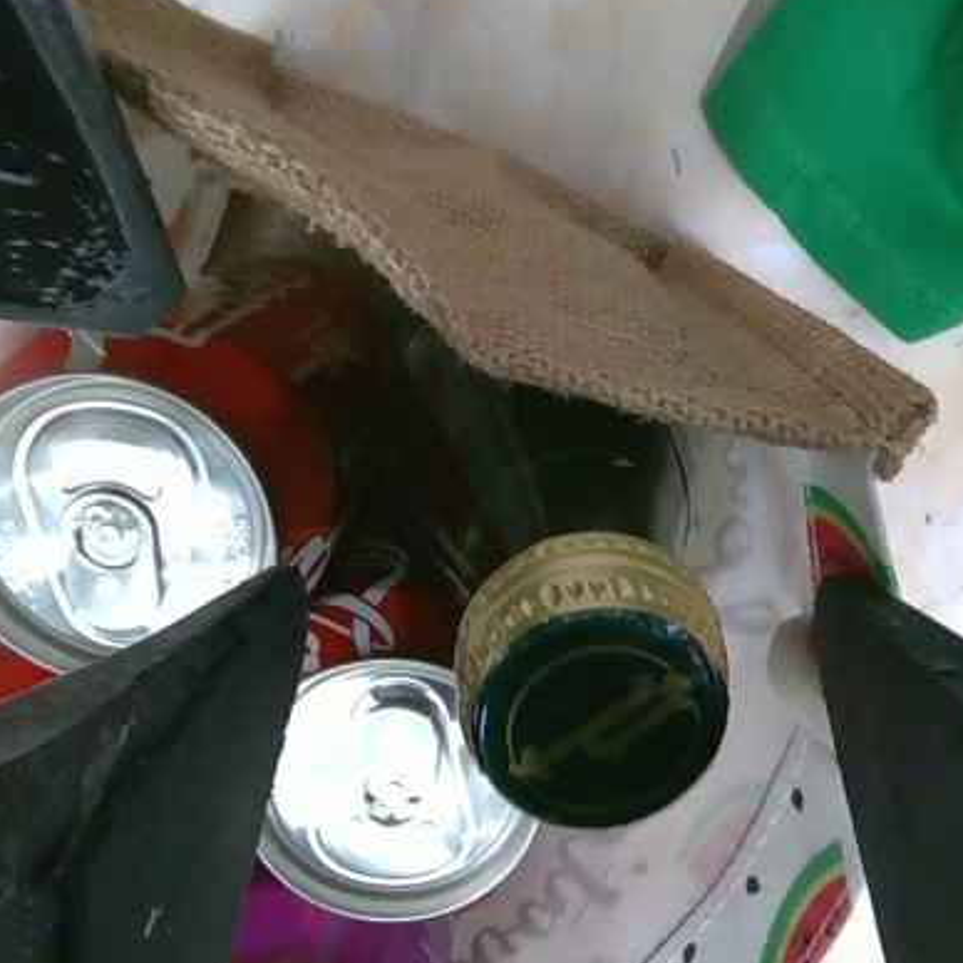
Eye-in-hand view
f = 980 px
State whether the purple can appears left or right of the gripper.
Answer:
left
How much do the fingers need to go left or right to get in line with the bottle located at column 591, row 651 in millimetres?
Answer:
4 mm right
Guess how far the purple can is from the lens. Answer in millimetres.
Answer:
around 189 mm
